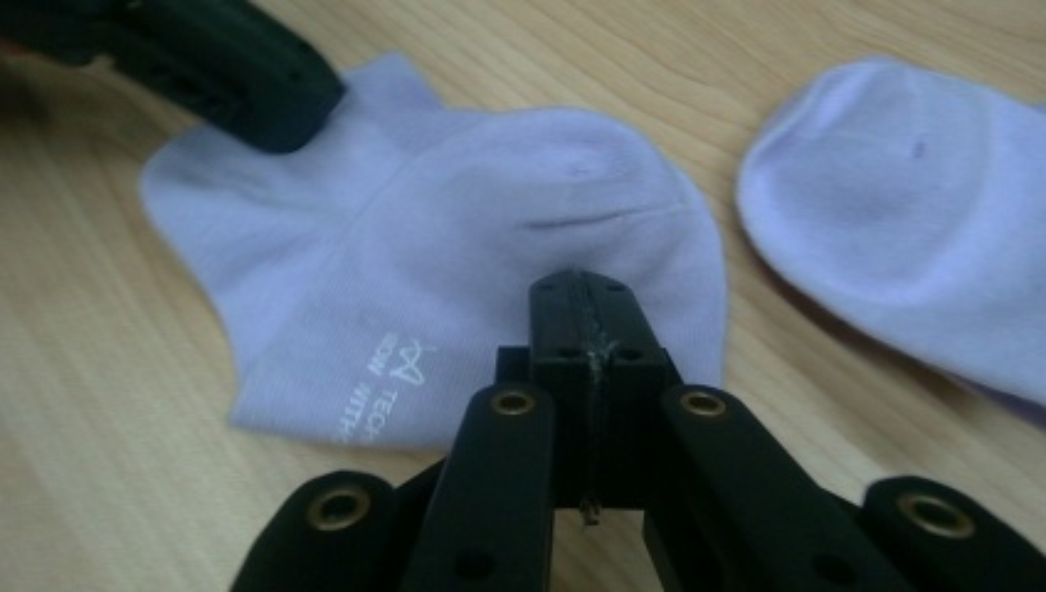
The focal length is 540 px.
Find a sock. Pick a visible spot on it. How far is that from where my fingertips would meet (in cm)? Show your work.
Where the fingertips would meet: at (564, 326), depth: about 11.2 cm
Sock: at (368, 245), depth: about 10.4 cm
Ahead = object depth - fingertip depth = 10.4 - 11.2 = -0.8 cm
Right of the fingertips: about -3.8 cm
Down from the fingertips: about -1.6 cm
Total distance = sqrt(ahead^2 + right^2 + down^2) = sqrt((-0.8)^2 + (-3.8)^2 + (-1.6)^2) = 4.2 cm
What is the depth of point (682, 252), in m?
0.102
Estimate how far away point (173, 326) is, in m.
0.116
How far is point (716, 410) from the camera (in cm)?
7.1
